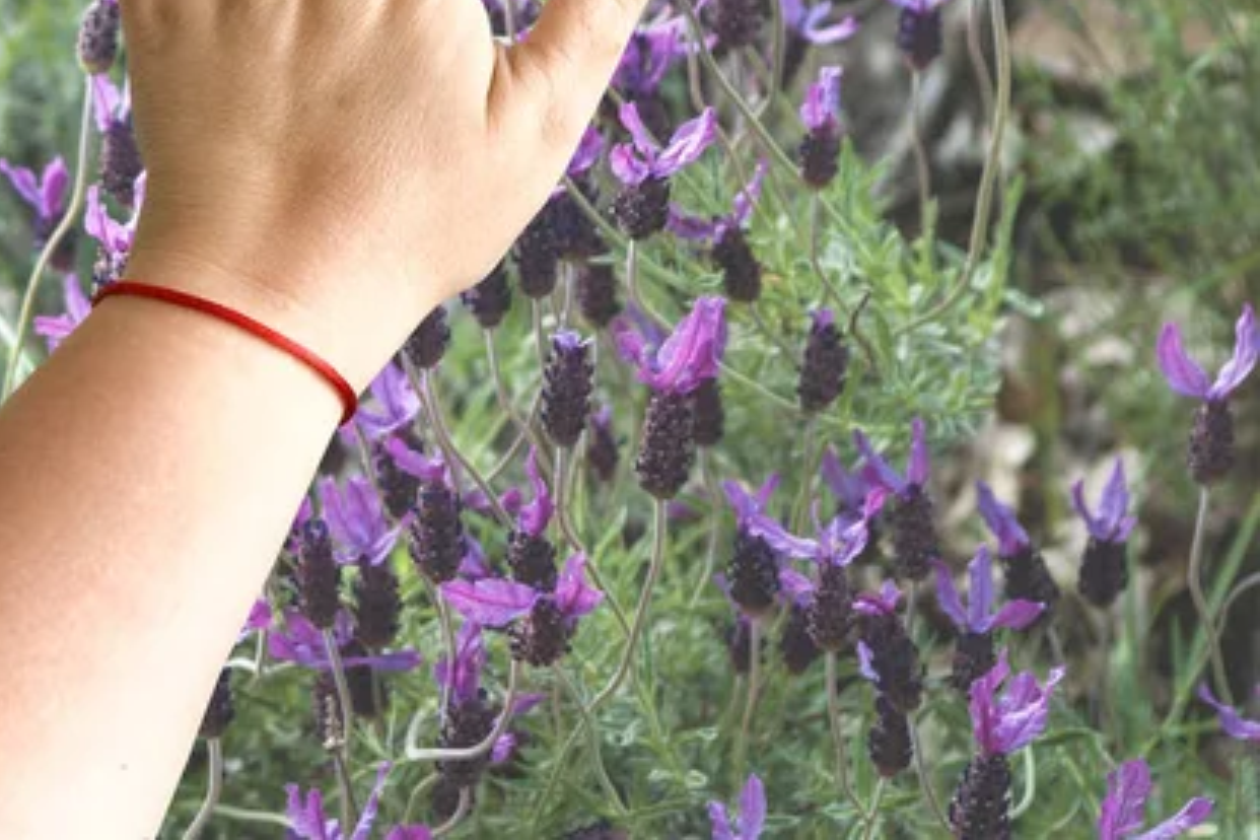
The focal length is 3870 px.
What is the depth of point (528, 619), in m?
0.969
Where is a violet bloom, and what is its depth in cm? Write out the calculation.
Location: (1209, 394)
Opposite edges: (1209, 485), (1243, 308)
Size in pixels = sqrt((1243 - 1209)**2 + (485 - 308)**2) = 180 px
True size ~ 4.9 cm
Depth = focal length * true size / size in pixels = 3870 * 4.9 / 180 = 105.3 cm
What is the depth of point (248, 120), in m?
0.821
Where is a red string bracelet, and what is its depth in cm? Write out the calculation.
Location: (245, 327)
Opposite edges: (114, 281), (357, 391)
Size in pixels = sqrt((357 - 114)**2 + (391 - 281)**2) = 267 px
True size ~ 5.6 cm
Depth = focal length * true size / size in pixels = 3870 * 5.6 / 267 = 81.2 cm
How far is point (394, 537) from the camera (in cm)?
101.0
